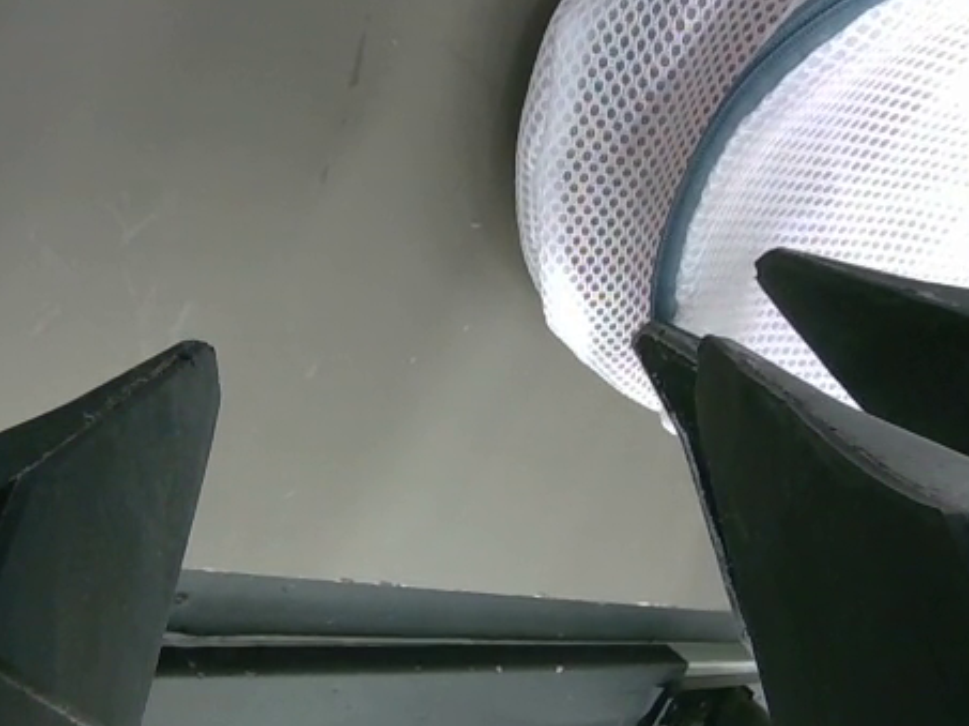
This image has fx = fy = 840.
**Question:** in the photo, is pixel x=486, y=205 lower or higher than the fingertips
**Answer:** higher

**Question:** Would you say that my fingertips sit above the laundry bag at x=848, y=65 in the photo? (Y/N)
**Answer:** N

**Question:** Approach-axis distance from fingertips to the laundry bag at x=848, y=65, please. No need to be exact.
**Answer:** about 8 cm

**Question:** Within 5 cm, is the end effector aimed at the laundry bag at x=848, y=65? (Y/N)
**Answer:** N

